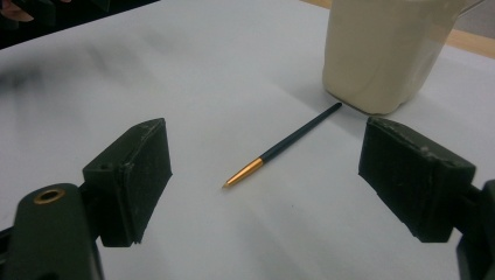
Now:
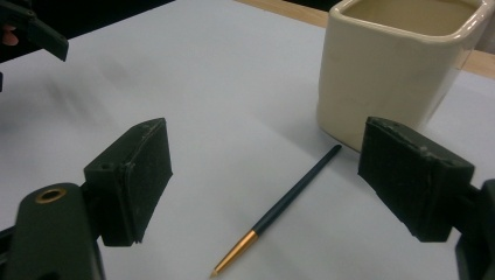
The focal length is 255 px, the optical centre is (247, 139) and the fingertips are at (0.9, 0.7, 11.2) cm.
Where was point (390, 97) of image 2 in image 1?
[382, 54]
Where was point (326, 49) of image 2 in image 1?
[331, 17]
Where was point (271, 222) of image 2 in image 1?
[275, 154]
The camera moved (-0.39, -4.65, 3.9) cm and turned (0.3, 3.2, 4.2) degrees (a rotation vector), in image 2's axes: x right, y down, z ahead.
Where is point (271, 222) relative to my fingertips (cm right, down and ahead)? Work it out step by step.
Match in image 1: (275, 154)
Lens distortion: small
Corrected for the turn = (275, 154) rotated by (-0.3, -3.2, -4.2) degrees = (262, 154)
Shift in y = 154 - 222 = -68 px
Pixels from centre = 154 - 139 = 15 px
Depth = (focal length * move down - pixels from centre * move ahead) / shift = (255 * (-4.65) - 15 * 3.9) / (-68) = (-1185.75 - 58.5) / (-68) = -1244.25 / (-68) = 18.3 cm
Right of the camera = (x - centre x) * depth / focal length = (271 - 247) * 18.3 / 255 = 1.7 cm
Down from the camera = (y - centre y) * depth / focal length = (222 - 139) * 18.3 / 255 = 6.0 cm
Offset = (right, down, depth) - fingertips = (1.7, 6.0, 18.3) - (0.9, 0.7, 11.2) = (0.8, 5.3, 7.1) cm
Between the fingers? no
